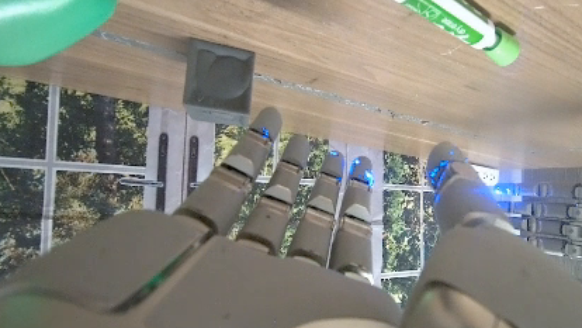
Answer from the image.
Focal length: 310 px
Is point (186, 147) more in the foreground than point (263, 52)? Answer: nope
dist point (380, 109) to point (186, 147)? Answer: 34.4 cm
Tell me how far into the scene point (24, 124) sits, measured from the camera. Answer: 52.0 cm
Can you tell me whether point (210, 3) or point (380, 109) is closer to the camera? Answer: point (210, 3)
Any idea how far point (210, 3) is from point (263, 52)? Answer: 7.0 cm
